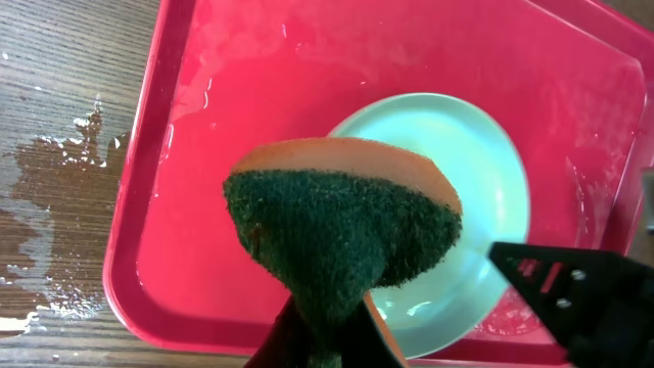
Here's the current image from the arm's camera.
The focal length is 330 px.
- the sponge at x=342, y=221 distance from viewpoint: 69 millimetres.
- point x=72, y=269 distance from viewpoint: 186 millimetres.
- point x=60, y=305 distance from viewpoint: 187 millimetres.
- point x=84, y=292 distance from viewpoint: 190 millimetres.
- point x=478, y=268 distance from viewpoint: 261 millimetres.
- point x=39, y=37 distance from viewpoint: 169 millimetres.
